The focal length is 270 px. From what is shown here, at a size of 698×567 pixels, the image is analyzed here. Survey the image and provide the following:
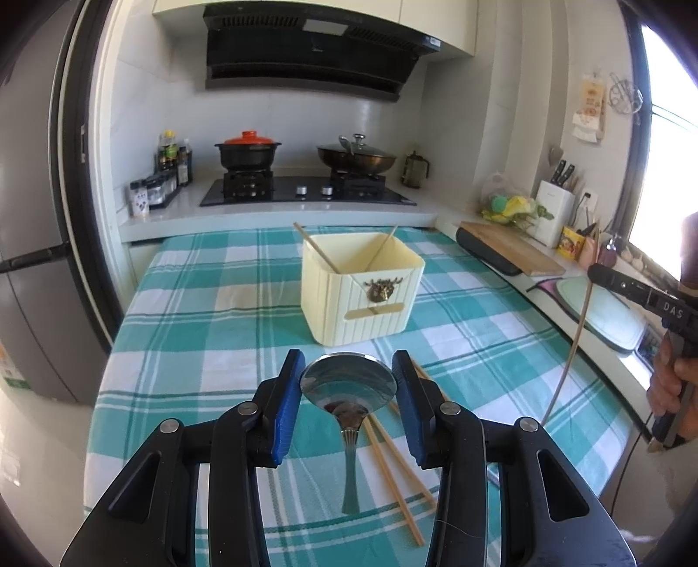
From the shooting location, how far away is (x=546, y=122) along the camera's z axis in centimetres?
69.6

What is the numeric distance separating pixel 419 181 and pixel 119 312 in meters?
1.401

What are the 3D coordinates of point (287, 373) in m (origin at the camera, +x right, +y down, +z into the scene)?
(-0.022, 0.031, 0.095)

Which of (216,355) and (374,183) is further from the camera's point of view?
(374,183)

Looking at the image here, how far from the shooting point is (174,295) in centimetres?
44.0

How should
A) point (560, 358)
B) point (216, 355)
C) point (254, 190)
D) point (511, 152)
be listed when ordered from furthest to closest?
1. point (511, 152)
2. point (254, 190)
3. point (560, 358)
4. point (216, 355)

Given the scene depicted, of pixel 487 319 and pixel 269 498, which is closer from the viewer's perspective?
pixel 269 498

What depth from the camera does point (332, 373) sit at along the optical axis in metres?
0.100

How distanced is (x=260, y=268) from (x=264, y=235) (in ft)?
0.545

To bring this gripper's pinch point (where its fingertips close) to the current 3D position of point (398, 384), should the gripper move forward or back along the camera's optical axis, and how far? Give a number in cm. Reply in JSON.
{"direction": "back", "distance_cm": 3.0}

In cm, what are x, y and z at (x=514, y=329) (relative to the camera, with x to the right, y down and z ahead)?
(34.6, 8.4, 47.6)

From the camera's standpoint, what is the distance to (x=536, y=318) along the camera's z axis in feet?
1.699

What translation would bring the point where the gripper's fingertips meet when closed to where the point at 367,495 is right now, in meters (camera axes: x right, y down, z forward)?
(0.021, 0.175, 0.083)

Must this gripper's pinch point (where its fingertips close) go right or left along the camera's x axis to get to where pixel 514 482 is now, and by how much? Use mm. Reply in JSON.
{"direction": "right", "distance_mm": 46}

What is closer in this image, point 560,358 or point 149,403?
point 149,403

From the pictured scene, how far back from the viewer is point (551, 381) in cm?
35.7

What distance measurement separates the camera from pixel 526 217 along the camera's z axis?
33.54 inches

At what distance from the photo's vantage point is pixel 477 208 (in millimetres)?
1023

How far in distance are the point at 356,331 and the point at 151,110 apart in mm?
1071

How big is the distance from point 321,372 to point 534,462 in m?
0.080

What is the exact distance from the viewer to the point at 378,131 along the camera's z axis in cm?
119.2

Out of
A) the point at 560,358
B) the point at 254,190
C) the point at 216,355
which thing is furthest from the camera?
the point at 254,190

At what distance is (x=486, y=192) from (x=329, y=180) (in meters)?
0.675

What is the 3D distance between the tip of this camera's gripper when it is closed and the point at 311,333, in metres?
0.289

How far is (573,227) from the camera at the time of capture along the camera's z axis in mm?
798

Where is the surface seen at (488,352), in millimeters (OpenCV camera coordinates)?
(249, 111, 416)

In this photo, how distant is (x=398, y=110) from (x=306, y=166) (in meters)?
0.569
